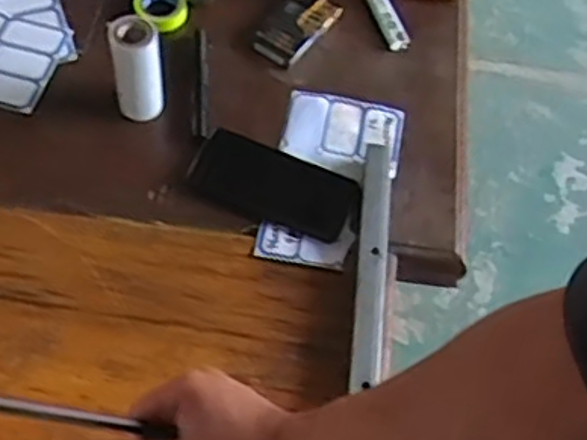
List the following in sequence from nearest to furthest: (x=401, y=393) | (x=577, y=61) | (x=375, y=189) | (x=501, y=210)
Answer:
(x=401, y=393)
(x=375, y=189)
(x=501, y=210)
(x=577, y=61)

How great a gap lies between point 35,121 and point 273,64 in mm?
254

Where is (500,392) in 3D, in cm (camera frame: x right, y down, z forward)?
(11.7, 9.7, 47.4)

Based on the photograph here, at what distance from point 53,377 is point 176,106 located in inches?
11.92

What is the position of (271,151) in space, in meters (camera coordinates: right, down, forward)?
(-0.022, -0.067, 0.847)

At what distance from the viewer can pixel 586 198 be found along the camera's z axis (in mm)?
1772

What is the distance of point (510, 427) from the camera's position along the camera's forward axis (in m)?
0.475

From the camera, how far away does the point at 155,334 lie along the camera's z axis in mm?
746

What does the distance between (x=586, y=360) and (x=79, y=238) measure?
0.502 metres

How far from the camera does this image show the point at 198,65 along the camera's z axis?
917 millimetres

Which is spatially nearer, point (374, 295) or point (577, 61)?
point (374, 295)

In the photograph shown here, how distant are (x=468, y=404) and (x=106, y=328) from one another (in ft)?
1.222

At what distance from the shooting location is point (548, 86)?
1.915 metres

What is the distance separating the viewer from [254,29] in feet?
3.055

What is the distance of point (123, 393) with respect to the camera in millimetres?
720

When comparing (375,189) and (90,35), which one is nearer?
(375,189)

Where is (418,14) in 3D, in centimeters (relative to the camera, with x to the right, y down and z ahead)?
(14.0, -23.0, 96.3)

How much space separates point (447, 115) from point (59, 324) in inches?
17.50

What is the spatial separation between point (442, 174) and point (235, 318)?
26.0 centimetres

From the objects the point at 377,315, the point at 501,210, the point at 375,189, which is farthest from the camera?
the point at 501,210

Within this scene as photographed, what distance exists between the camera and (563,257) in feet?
5.536

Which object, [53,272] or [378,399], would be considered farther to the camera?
[53,272]

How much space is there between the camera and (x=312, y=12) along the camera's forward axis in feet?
3.096
